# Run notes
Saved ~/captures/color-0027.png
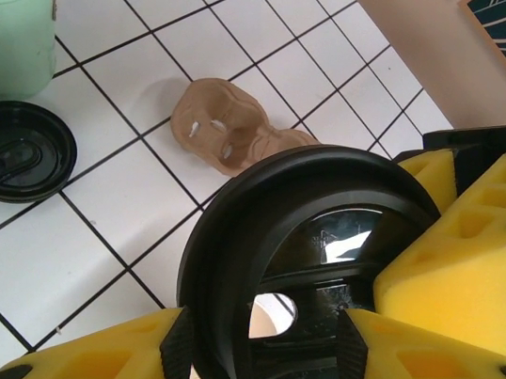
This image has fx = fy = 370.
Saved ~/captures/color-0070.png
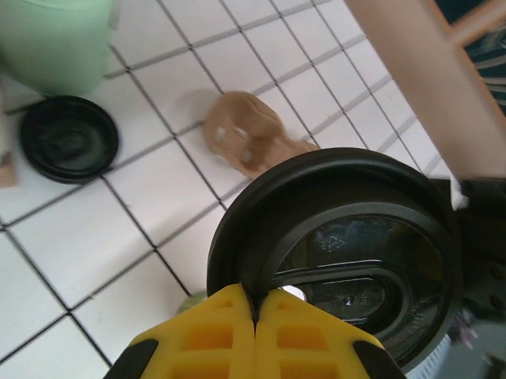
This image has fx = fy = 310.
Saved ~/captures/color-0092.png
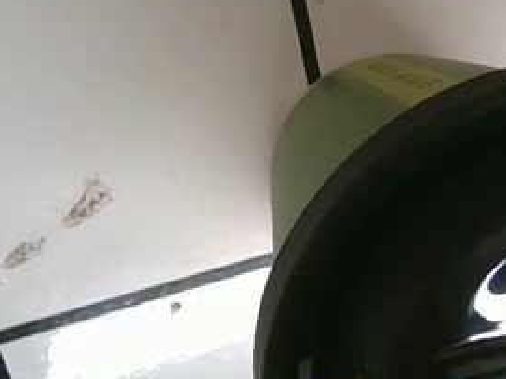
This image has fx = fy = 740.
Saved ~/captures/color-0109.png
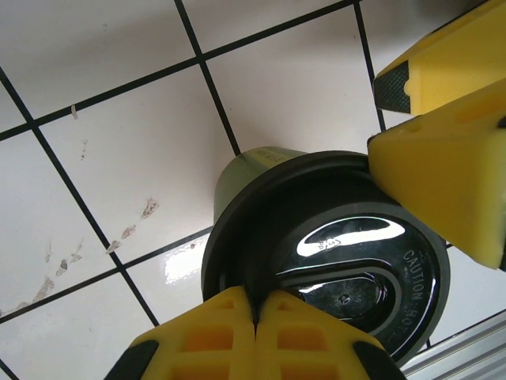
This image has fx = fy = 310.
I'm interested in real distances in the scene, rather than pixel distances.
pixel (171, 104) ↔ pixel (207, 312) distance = 0.14 m.
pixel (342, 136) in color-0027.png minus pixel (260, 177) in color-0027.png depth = 0.44 m.
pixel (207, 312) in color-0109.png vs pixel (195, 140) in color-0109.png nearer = Pixel (207, 312) in color-0109.png.
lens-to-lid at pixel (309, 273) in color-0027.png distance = 0.10 m.
